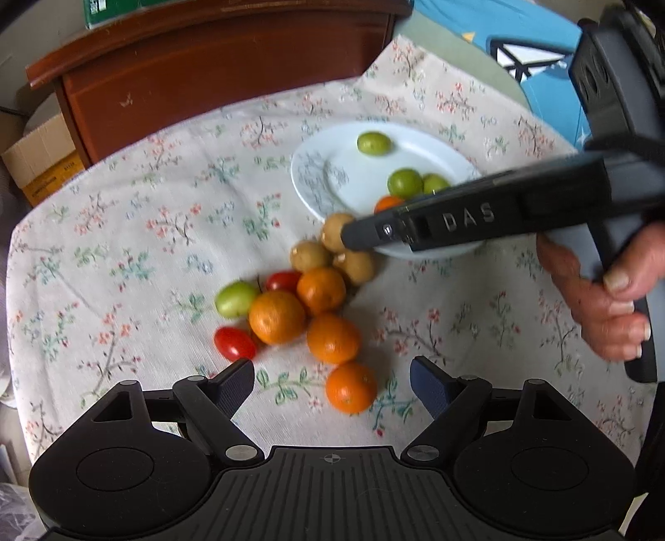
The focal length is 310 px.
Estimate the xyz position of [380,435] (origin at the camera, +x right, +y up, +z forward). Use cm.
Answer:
(2.8, -8.9, 17.2)

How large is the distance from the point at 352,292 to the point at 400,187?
0.361 ft

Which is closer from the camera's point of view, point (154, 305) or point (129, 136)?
point (154, 305)

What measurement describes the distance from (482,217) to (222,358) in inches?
6.68

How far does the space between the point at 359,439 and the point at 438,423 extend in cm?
11.3

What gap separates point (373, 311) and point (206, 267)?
0.426ft

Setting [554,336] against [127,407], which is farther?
[554,336]

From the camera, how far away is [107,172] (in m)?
0.265

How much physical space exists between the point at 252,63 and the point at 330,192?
8.37 inches

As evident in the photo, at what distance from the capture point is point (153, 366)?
17.9cm

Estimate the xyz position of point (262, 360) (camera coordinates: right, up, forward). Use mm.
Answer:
(-46, -47, 191)

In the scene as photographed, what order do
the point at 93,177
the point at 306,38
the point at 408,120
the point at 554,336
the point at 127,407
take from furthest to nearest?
1. the point at 408,120
2. the point at 306,38
3. the point at 93,177
4. the point at 554,336
5. the point at 127,407

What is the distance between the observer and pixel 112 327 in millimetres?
188

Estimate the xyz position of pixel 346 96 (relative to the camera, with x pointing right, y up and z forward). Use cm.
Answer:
(1.7, 27.0, 37.9)

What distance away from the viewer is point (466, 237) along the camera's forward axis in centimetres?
10.9

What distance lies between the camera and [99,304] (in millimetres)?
195

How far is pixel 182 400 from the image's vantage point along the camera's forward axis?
0.266ft

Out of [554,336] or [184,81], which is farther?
[184,81]

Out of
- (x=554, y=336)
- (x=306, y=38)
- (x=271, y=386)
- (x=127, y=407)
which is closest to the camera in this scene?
(x=127, y=407)

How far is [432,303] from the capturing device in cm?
22.7

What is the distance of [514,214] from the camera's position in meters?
0.090

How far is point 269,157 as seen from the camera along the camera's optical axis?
29.9 cm

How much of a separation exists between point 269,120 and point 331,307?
0.842 ft
